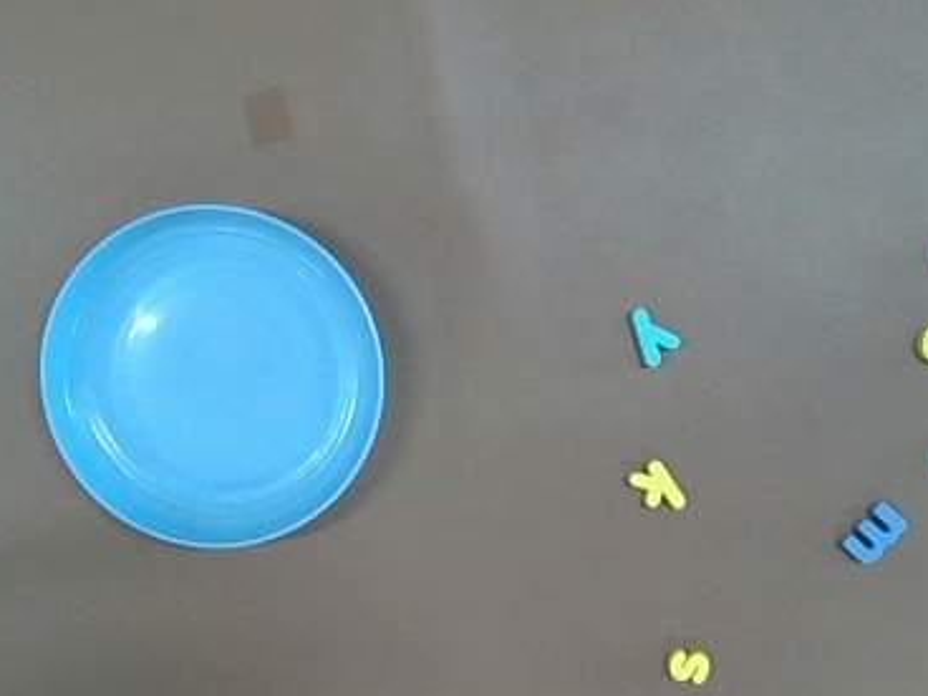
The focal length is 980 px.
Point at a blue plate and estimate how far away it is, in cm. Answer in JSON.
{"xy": [213, 361], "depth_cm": 57.8}
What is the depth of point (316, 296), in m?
0.570
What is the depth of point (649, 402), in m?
0.588
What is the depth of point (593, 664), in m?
0.612
